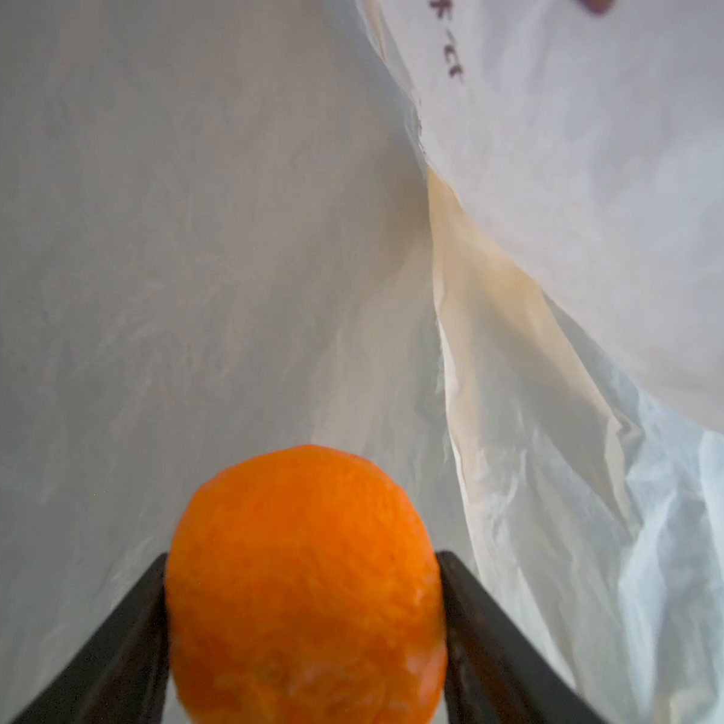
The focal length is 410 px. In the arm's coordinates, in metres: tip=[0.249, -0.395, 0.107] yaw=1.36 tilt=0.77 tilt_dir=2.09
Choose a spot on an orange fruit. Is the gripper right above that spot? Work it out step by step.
Orange fruit: pixel (304, 589)
Where the gripper would land: (302, 588)
Gap right in the picture ≈ -0.013 m
Gap up in the picture ≈ 0.012 m
Picture right, in the arm's axes = (cos(yaw), sin(yaw)) = (cos(1.36), sin(1.36)) = (0.209, 0.978)
Picture up, in the arm's axes = (-sin(yaw), cos(yaw)) = (-0.978, 0.209)
Move = gap right · picture right + gap up · picture up = -0.013 · (0.209, 0.978) + 0.012 · (-0.978, 0.209) = (-0.014, -0.010) m
New position = tip + move = (0.249, -0.395) + (-0.014, -0.010) = (0.235, -0.405) m
Distance to move = √((-0.014)² + (-0.010)²) = 0.017 m
Lined up (within 0.02 m)? 0.017 < 0.02, so yes
